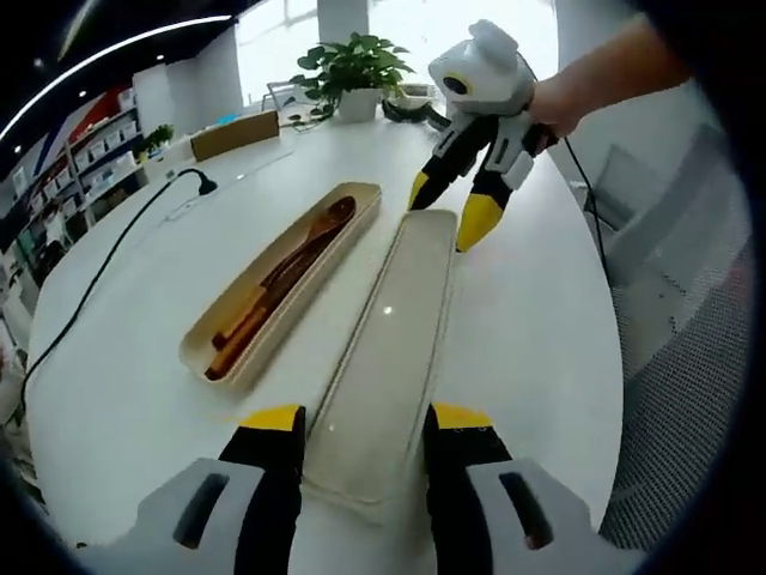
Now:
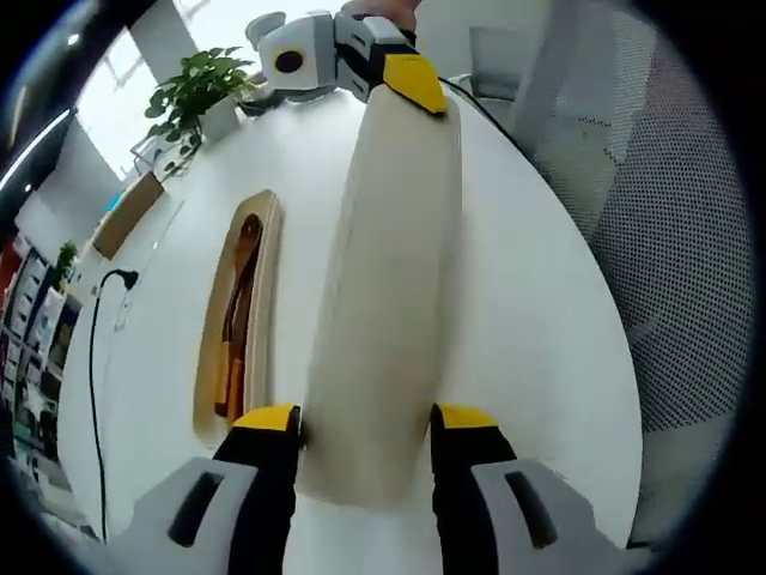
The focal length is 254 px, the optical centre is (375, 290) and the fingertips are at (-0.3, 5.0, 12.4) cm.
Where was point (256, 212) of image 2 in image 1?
[355, 198]
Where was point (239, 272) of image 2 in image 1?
[311, 238]
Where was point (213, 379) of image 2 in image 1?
[229, 312]
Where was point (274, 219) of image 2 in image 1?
[368, 213]
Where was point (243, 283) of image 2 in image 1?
[309, 249]
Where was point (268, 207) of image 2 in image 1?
[369, 200]
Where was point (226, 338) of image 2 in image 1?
[266, 285]
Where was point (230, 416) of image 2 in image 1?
[225, 352]
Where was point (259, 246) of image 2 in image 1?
[342, 226]
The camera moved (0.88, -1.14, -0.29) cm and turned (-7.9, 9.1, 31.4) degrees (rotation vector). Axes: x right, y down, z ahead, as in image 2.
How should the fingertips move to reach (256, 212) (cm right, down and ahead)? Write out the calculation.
Same point in image 1: (355, 198)
Lens distortion: too large to triangulate
Depth by eye: about 22.8 cm
Right of the camera: about -12.0 cm
Down from the camera: about -7.9 cm
Offset = (right, down, depth) - fingertips = (-12.0, -7.9, 22.8) - (-0.3, 5.0, 12.4) = (-11.7, -12.9, 10.4) cm
Between the fingers? no
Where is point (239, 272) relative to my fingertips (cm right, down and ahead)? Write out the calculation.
Same point in image 1: (311, 238)
Lens distortion: too large to triangulate
Depth by eye: about 19.2 cm
Right of the camera: about -11.4 cm
Down from the camera: about -1.5 cm
Offset = (right, down, depth) - fingertips = (-11.4, -1.5, 19.2) - (-0.3, 5.0, 12.4) = (-11.1, -6.5, 6.8) cm
Between the fingers? no
